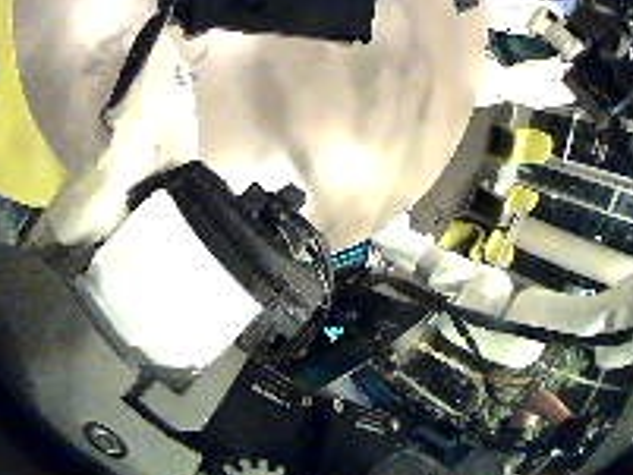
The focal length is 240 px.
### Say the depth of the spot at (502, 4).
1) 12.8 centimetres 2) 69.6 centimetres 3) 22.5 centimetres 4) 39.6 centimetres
4)

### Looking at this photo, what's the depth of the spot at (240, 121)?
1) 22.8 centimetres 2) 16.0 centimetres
1)

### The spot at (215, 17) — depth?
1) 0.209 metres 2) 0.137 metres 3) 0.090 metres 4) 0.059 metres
2)

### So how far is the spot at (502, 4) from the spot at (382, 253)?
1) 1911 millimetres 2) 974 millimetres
2)

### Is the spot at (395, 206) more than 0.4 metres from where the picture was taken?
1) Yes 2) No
1)

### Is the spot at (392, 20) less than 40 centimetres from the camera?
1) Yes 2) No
1)

